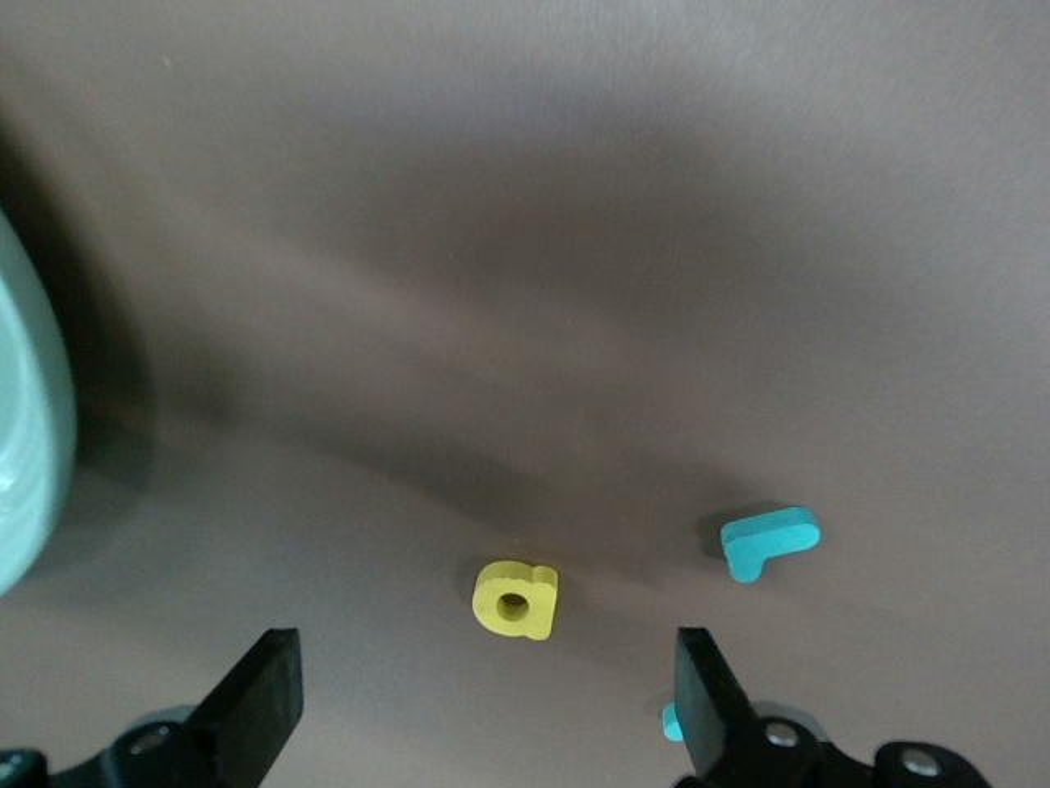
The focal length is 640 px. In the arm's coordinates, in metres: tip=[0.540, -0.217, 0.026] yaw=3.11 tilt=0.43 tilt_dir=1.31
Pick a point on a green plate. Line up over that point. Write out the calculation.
Green plate: at (38, 414)
Spot straight below the gripper: (505, 562)
Gap right in the picture: about -0.106 m
Gap up in the picture: about 0.061 m
Picture right, in the arm's axes = (cos(yaw), sin(yaw)) = (cos(3.11), sin(3.11)) = (-1.000, 0.032)
Picture up, in the arm's axes = (-sin(yaw), cos(yaw)) = (-0.032, -1.000)
Move = gap right * picture right + gap up * picture up = -0.106 * (-1.000, 0.032) + 0.061 * (-0.032, -1.000) = (0.104, -0.064) m
Target = tip + move = (0.540, -0.217) + (0.104, -0.064) = (0.644, -0.281) m
Distance to move = sqrt(0.104^2 + (-0.064)^2) = 0.122 m
Lined up already (within 0.02 m)? 0.122 >= 0.02, so no
